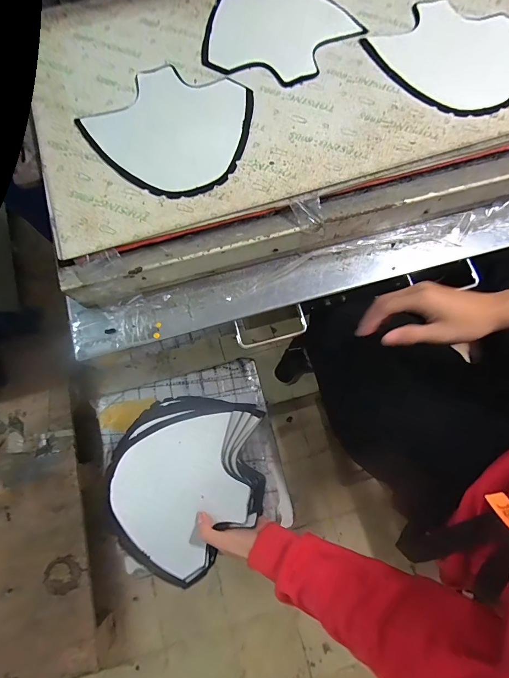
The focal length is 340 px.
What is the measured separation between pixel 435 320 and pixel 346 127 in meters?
0.275

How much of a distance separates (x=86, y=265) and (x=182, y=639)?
123.0cm

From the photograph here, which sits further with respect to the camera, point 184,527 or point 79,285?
point 184,527

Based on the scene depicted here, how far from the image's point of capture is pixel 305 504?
113.6 centimetres

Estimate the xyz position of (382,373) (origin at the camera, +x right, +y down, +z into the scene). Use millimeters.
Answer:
(207, 57, 551)

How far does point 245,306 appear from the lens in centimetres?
47.3

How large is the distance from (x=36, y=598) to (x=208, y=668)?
0.556m

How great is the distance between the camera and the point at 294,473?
114.3cm

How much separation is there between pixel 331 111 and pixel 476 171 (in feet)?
0.680

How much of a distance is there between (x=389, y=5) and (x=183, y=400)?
0.654m

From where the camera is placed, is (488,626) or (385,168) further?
(385,168)

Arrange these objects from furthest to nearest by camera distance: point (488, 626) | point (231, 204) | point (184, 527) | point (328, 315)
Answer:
1. point (328, 315)
2. point (184, 527)
3. point (231, 204)
4. point (488, 626)

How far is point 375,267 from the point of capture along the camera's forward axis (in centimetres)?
49.0

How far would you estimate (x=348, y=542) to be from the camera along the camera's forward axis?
109.1 centimetres

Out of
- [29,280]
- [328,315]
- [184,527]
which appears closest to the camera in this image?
[184,527]

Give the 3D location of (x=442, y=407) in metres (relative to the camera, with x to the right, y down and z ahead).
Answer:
(0.285, 0.104, 0.515)

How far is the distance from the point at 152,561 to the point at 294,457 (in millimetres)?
779

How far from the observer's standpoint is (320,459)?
1179 mm

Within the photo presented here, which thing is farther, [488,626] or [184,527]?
[184,527]

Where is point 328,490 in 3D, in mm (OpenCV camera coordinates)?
(251, 511, 1145)

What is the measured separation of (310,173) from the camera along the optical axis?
425 millimetres

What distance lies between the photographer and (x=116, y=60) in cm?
47.1

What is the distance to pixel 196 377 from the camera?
0.647 metres
